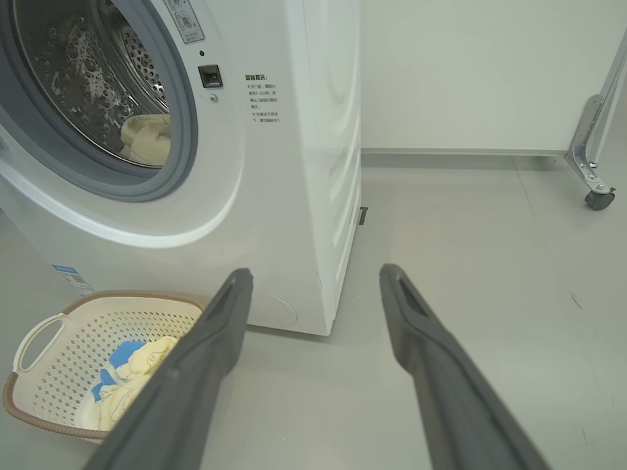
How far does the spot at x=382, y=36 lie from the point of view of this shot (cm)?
around 79.4 centimetres
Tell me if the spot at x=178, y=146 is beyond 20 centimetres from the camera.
yes
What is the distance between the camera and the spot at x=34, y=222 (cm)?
around 56.9 centimetres
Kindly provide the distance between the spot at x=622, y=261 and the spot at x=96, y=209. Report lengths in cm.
around 104.4 centimetres
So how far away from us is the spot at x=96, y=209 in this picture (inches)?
around 20.9 inches
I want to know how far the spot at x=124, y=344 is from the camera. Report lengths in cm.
around 63.7 centimetres
